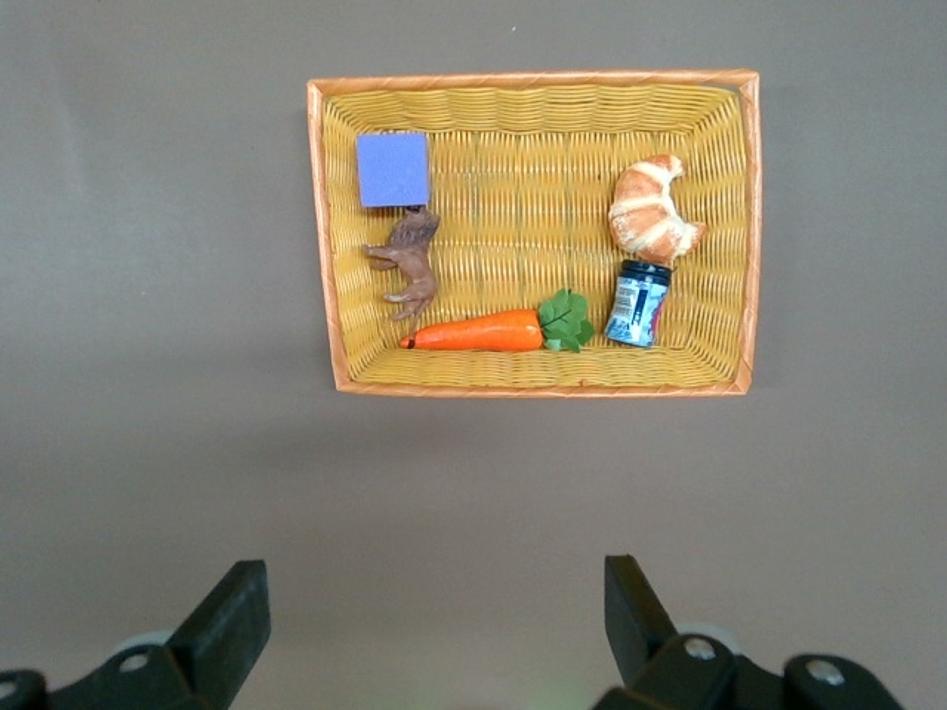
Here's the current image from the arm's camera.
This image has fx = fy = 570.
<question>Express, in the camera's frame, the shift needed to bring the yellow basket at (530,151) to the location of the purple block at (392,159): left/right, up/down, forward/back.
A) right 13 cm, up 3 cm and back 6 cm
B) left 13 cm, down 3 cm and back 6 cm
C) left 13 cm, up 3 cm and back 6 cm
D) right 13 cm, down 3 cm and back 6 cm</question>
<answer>B)</answer>
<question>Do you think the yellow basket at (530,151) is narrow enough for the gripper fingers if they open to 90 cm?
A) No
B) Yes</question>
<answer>B)</answer>
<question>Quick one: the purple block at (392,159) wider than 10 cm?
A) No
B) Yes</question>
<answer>A)</answer>
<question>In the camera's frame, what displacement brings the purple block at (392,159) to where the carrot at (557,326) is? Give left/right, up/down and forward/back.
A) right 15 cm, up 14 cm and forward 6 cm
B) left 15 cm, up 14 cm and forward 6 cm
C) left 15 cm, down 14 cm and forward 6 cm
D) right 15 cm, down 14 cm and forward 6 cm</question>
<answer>D)</answer>
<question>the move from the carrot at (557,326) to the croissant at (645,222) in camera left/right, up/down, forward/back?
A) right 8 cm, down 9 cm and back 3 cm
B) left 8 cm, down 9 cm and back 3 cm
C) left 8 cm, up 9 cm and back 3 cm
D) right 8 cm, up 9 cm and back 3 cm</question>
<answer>D)</answer>
